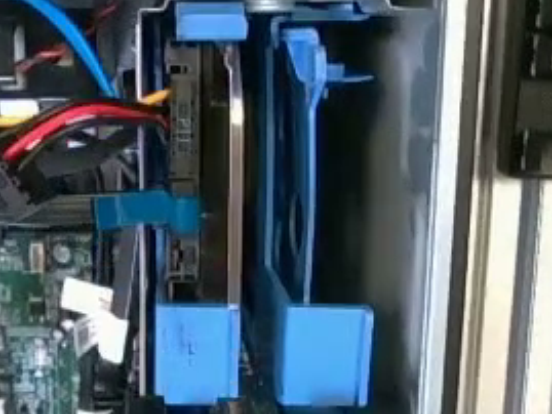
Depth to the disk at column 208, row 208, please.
0.204 m
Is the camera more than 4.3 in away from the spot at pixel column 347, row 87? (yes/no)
yes
